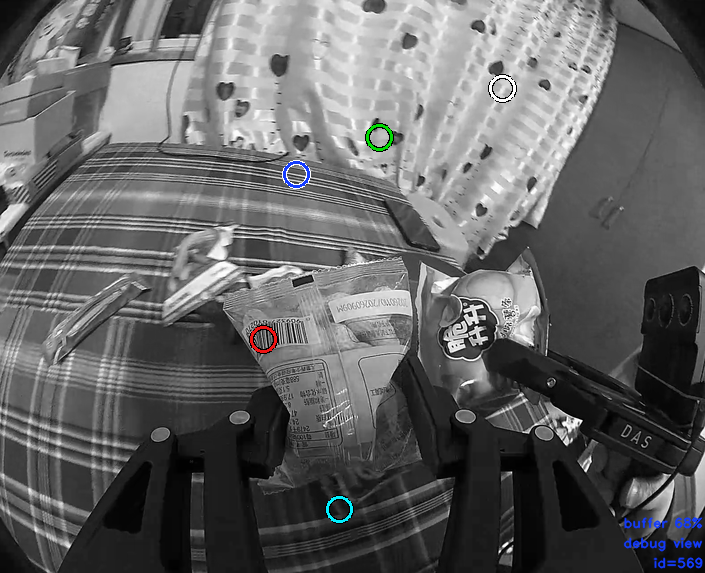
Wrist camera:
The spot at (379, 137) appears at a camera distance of 71 cm.
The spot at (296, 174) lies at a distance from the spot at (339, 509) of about 55 cm.
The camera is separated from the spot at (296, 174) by 52 cm.
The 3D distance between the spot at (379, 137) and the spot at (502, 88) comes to 44 cm.
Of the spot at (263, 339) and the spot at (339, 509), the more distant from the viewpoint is the spot at (339, 509).
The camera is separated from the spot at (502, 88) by 58 cm.
